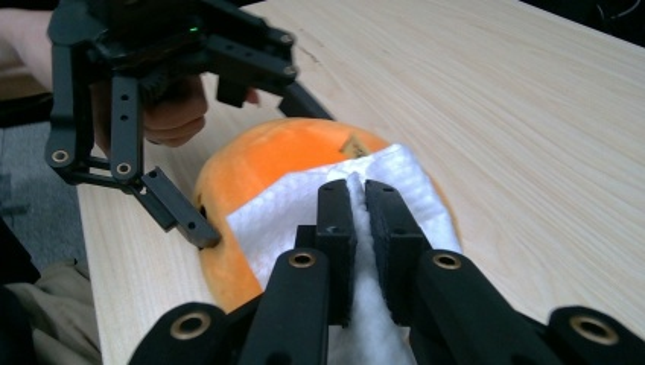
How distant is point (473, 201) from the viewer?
24.6cm

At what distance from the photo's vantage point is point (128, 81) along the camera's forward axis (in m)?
0.15

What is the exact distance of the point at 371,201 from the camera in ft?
0.32

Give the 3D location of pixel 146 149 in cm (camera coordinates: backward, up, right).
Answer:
(-29.3, 3.0, -15.5)

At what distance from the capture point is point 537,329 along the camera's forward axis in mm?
59

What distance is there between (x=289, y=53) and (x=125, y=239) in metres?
0.17

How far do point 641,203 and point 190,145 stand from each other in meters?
0.36

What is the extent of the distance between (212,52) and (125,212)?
0.15m

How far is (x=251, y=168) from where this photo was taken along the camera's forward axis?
135 millimetres

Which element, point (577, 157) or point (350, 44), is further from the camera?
point (350, 44)

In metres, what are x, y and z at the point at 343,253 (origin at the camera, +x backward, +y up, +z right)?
(-0.075, -0.016, 0.005)

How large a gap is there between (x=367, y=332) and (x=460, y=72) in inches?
13.89

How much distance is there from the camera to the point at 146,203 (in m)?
0.14

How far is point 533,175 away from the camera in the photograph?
0.856ft

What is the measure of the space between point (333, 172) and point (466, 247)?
147mm

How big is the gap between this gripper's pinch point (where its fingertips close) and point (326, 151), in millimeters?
32

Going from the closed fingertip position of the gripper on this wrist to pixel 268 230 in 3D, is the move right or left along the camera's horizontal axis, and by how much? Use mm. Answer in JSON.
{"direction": "left", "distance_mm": 27}

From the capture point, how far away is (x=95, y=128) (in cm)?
16.0

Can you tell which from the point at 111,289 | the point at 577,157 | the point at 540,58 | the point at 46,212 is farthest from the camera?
the point at 46,212

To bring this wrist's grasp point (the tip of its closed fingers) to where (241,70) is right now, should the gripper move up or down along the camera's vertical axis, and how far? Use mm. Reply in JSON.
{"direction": "up", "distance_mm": 68}

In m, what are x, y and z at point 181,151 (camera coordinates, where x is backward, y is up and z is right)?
(-0.289, 0.028, -0.122)

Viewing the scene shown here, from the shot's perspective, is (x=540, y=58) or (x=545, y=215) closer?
(x=545, y=215)

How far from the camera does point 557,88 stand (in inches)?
13.21

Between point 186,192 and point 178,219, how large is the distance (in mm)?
129

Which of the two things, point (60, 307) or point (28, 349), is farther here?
point (60, 307)

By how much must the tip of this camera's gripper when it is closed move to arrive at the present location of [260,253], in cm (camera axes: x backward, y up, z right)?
(-0.3, -1.6, -3.0)

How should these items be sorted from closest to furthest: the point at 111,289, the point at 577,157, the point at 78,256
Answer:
the point at 111,289 < the point at 577,157 < the point at 78,256
